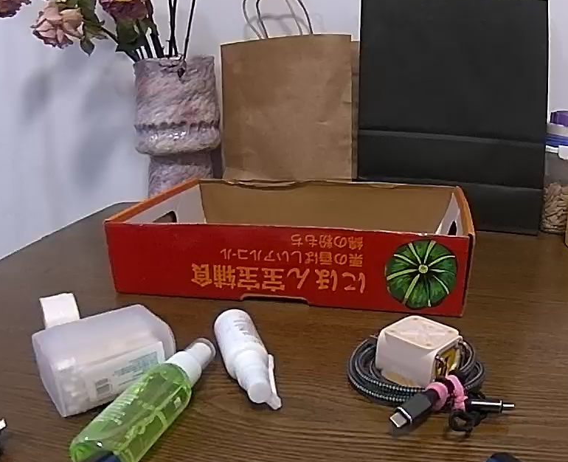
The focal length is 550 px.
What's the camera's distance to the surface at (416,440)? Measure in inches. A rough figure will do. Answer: 11 in
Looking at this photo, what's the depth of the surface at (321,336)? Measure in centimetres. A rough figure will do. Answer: 41 cm
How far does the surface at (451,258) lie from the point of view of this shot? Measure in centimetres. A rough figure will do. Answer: 42 cm
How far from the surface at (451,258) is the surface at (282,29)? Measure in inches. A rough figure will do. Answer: 22 in
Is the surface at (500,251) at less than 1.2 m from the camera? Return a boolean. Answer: true
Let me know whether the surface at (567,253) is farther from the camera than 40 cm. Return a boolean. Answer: true
